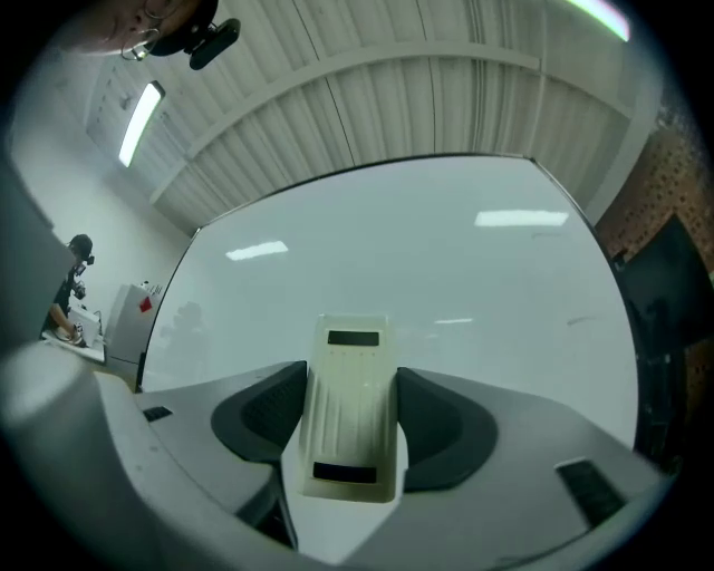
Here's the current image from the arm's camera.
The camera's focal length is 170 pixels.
What is the distance between the camera and the eraser? It may not be in the frame, in which case answer "N/A".
Answer:
Somewhere near 7.7cm.
is the spot at column 240, row 201 behind the spot at column 261, row 214 depth-wise
Answer:
yes
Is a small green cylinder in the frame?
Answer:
no
Where in the image can you see the whiteboard? It may not be in the frame, in which case answer "N/A".
Answer:
column 447, row 257
